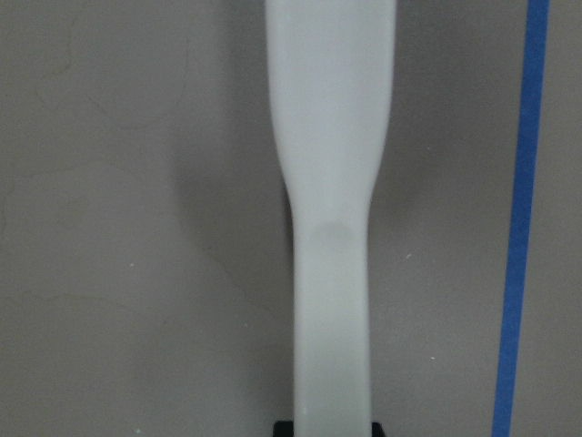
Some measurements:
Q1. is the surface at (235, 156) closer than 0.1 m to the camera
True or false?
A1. false

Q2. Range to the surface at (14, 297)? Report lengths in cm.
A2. 24 cm

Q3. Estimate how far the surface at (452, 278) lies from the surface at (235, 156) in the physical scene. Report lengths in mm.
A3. 130 mm

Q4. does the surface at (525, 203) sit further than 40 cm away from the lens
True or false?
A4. false

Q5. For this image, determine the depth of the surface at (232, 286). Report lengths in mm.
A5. 229 mm

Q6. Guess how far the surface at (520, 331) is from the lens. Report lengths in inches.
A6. 9 in

